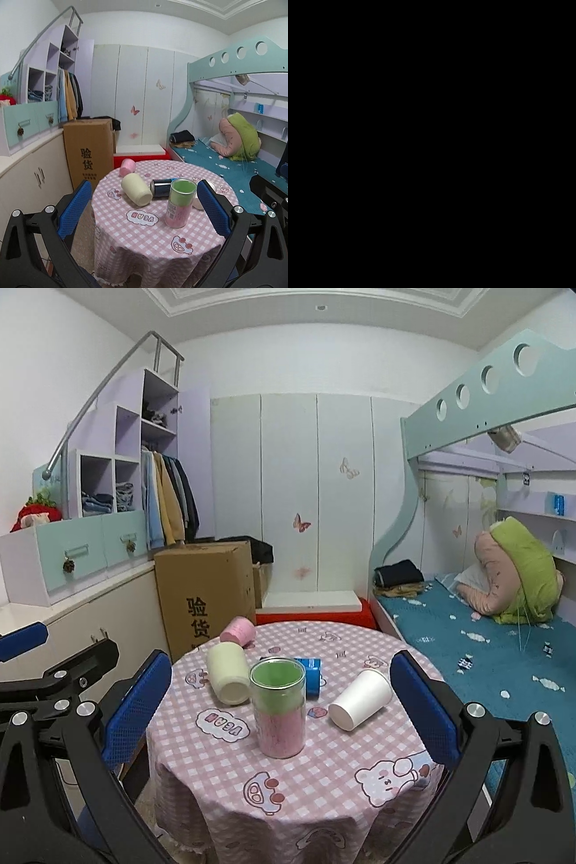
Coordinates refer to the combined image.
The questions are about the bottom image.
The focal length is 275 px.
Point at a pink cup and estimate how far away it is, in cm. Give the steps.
Position in the image: (237, 631)
Endpoints: (225, 627), (255, 635)
Size in pixels = √((255 − 225)² + (635 − 627)²) = 31 px
True size ≈ 7.5 cm
Distance from the camera = focal length × true size / size in pixels = 275 × 7.5 / 31 = 66.5 cm
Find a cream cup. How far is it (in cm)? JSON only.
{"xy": [228, 672], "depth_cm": 42.8}
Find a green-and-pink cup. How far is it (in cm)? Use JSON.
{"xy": [277, 712], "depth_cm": 29.6}
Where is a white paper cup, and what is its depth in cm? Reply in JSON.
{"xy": [361, 698], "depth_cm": 35.9}
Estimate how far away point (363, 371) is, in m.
1.564
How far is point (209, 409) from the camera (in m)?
1.663
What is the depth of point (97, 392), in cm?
85.9
